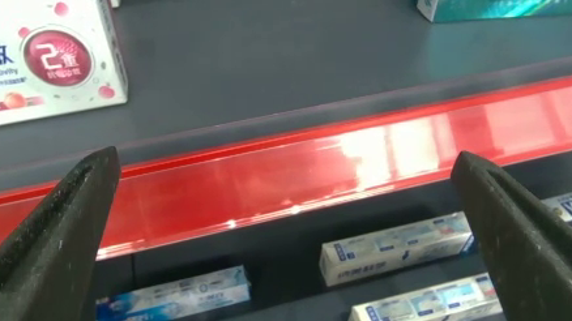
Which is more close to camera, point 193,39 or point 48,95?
point 48,95
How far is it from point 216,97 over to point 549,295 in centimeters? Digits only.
17.0
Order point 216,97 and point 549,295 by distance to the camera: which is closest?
point 549,295
